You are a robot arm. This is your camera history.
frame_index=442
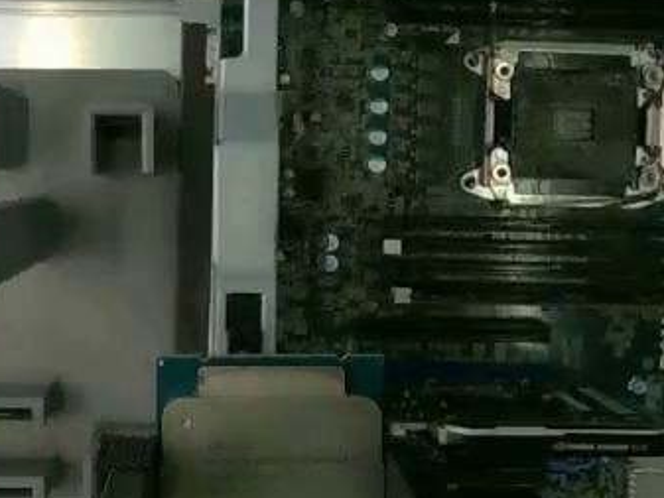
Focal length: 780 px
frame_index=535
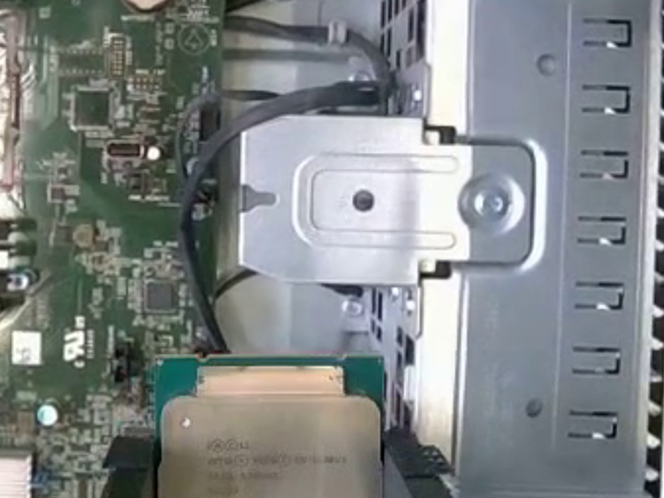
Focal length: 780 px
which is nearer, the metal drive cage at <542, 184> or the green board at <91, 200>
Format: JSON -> {"value": "metal drive cage"}
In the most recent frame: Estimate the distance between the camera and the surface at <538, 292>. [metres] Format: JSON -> {"value_m": 0.239}
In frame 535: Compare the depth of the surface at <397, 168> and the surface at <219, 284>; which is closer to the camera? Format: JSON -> {"value": "surface at <397, 168>"}
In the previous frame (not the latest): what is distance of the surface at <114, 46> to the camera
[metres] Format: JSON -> {"value_m": 0.354}
